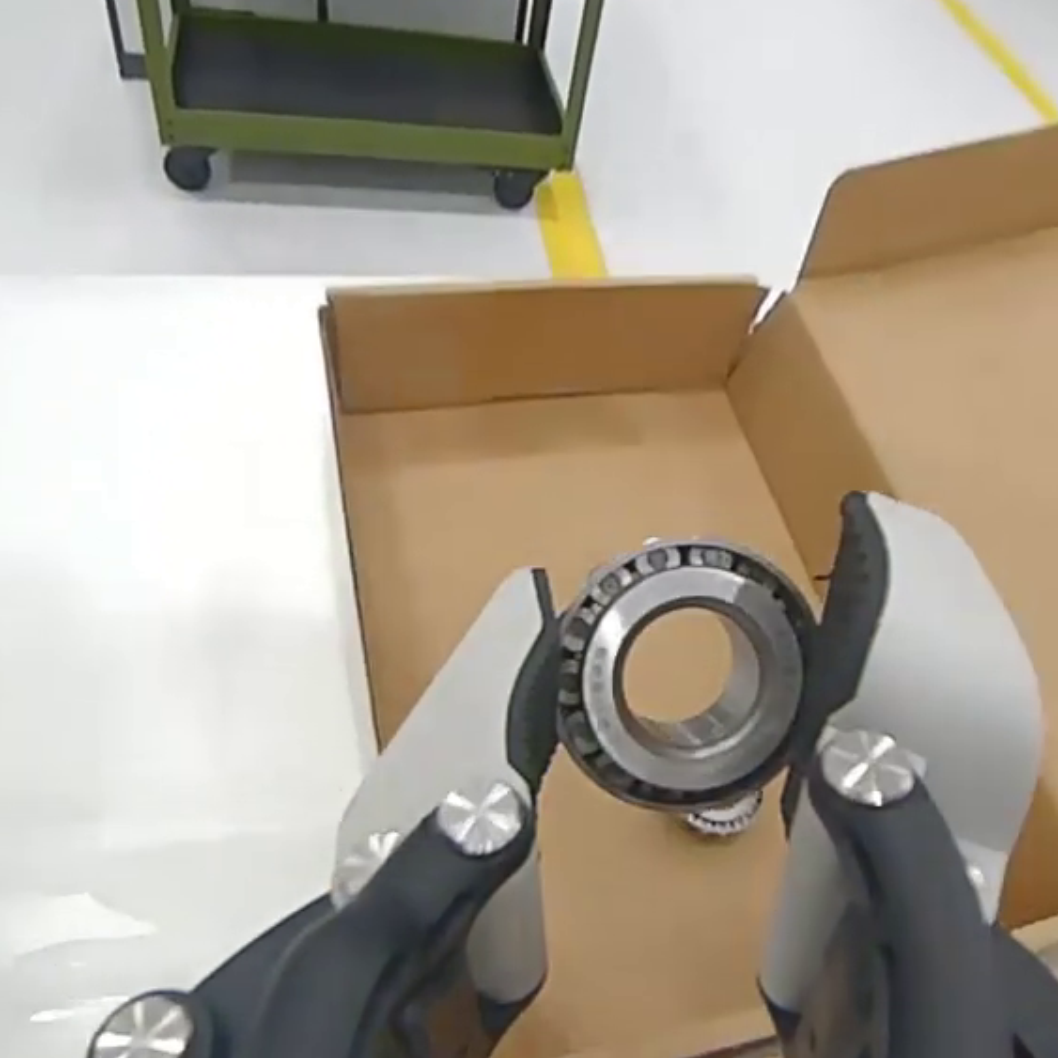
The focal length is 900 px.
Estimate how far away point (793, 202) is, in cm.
168.8
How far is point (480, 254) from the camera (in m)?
1.469
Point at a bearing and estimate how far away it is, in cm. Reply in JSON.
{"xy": [692, 585], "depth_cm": 12.3}
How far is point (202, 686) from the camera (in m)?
0.344
